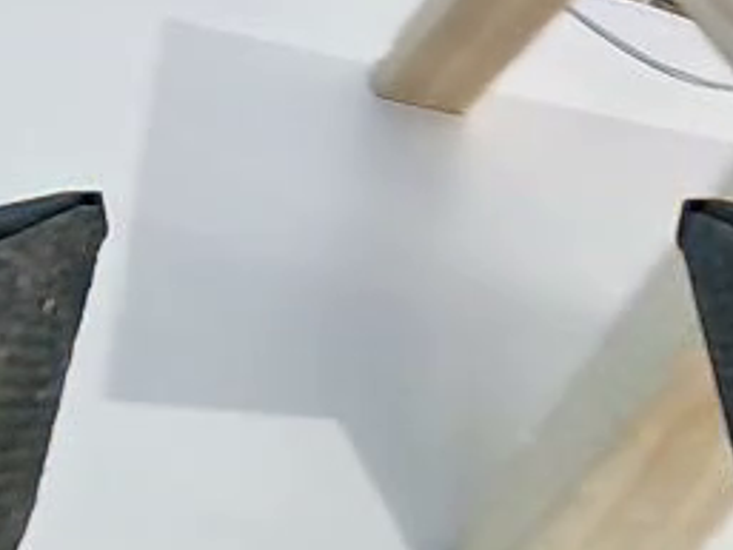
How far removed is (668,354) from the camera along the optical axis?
0.136 meters

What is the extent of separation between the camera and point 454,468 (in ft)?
0.646

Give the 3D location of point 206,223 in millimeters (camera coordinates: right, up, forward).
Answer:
(-43, 14, 231)

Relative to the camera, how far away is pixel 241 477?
17.9 centimetres

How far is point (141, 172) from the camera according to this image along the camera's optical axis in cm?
23.8

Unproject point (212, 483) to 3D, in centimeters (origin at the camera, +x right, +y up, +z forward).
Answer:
(-3.0, -4.1, 17.6)

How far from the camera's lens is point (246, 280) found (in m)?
0.220

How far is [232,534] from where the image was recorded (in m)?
0.170

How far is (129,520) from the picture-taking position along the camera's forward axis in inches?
6.54

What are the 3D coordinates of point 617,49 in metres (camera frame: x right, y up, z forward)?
(0.121, 0.109, 0.405)

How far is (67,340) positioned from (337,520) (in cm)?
9.8

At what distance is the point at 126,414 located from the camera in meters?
0.182

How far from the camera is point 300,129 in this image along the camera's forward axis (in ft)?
0.910
